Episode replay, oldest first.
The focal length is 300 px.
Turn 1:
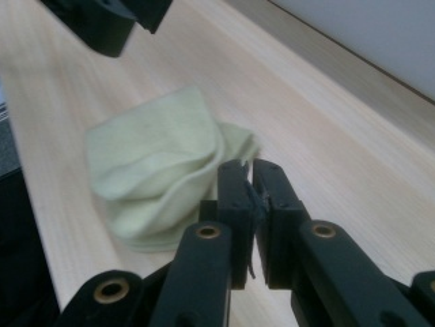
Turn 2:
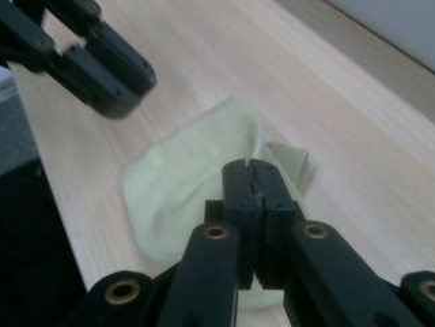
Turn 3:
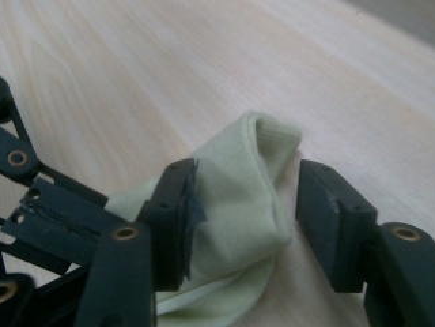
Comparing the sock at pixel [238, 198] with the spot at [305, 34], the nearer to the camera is the sock at pixel [238, 198].
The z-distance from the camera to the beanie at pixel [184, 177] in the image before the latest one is 17.1 centimetres.
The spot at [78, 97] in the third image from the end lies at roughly 23.7 centimetres from the camera.
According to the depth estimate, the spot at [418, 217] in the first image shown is 15.3 centimetres from the camera.
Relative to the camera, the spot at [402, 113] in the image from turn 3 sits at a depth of 11.9 centimetres.
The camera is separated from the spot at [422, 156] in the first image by 17.3 centimetres.
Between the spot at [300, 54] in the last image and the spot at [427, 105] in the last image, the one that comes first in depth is the spot at [427, 105] in the last image.
